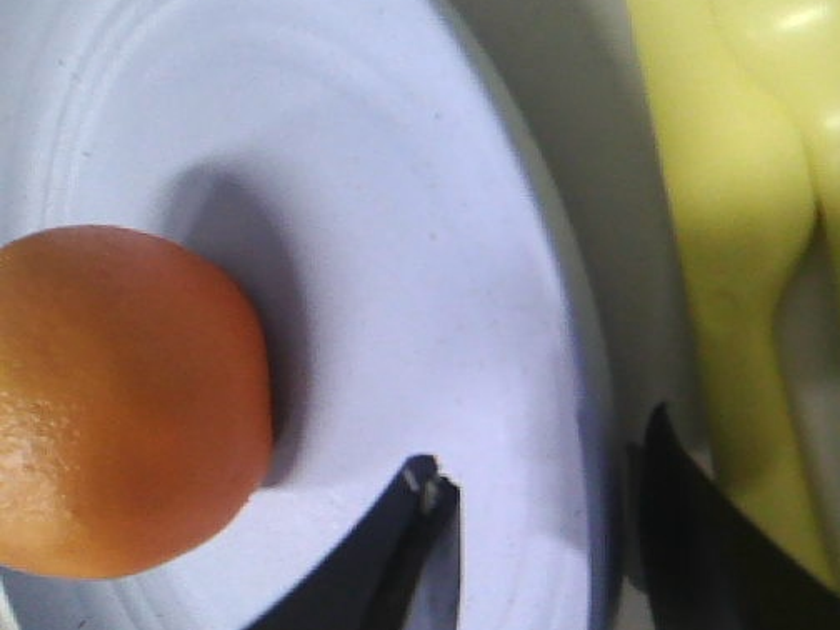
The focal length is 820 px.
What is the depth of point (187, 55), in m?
0.187
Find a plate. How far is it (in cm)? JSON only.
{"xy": [242, 84], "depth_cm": 17.8}
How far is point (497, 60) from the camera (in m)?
0.144
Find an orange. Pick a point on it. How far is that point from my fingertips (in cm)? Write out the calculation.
Where the fingertips would meet: at (549, 514), depth ≈ 11.7 cm
Orange: at (135, 390), depth ≈ 14.7 cm
Ahead = object depth - fingertip depth = 14.7 - 11.7 = 3.0 cm
Right of the fingertips ≈ -7.3 cm
Down from the fingertips ≈ -1.4 cm
Straight-line distance = sqrt(ahead^2 + right^2 + down^2) = sqrt(3.0^2 + (-7.3)^2 + (-1.4)^2) = 8.0 cm
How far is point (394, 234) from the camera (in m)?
0.158
